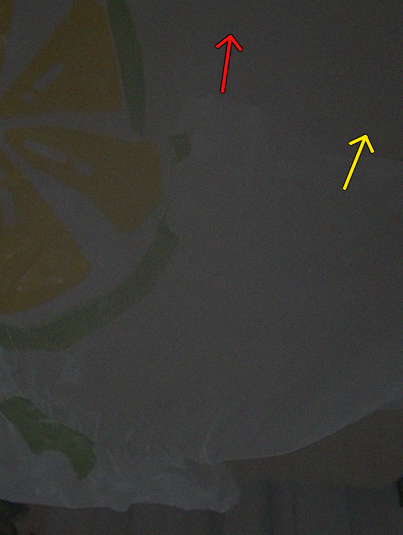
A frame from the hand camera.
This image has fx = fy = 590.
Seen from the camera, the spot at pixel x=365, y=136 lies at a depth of 278 mm.
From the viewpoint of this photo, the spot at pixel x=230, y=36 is 251 mm away.
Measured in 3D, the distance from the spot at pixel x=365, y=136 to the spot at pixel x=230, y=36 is 81 mm.
